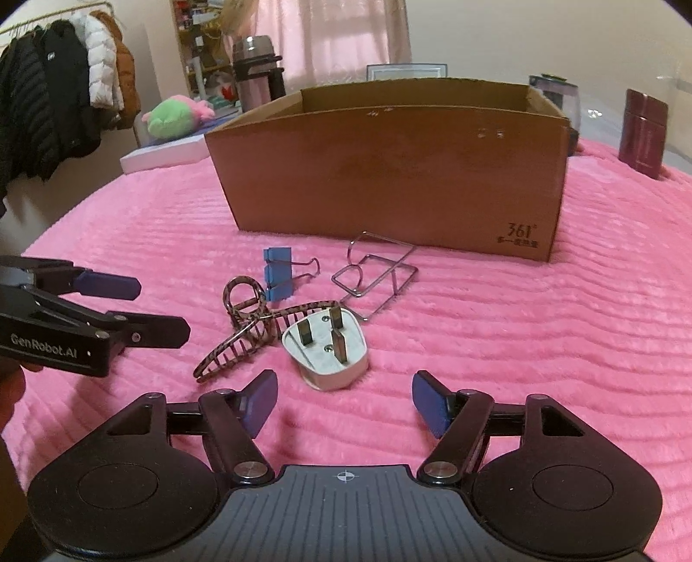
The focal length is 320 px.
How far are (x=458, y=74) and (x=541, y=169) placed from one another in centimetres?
121.4

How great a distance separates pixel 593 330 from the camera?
18.4cm

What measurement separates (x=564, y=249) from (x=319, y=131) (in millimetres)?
246

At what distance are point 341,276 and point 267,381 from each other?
6.36 inches

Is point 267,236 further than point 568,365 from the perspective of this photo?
Yes

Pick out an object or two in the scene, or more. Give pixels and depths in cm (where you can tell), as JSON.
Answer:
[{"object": "open cardboard box", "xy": [389, 173], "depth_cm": 24.6}, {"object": "blue binder clip", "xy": [277, 275], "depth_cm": 25.1}, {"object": "bent wire stand", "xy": [376, 273]}, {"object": "pink blanket", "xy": [519, 346], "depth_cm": 18.9}]

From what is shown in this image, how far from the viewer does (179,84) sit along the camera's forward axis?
153.2cm

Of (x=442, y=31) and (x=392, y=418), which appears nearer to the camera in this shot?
(x=392, y=418)

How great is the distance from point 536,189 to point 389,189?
0.121 meters

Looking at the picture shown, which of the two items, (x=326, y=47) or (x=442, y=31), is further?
(x=326, y=47)

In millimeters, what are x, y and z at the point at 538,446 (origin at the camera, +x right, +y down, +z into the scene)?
(44, 34, 58)

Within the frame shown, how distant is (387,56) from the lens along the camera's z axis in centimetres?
159.0

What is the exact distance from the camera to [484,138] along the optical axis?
0.196m

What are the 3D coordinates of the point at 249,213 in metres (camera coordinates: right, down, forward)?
(-0.106, -0.095, 0.340)

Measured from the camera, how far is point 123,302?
28.7 cm

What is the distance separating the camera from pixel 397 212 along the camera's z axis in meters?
0.271

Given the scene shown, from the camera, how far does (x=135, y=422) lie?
0.070 metres

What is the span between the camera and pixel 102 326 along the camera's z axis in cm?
12.1
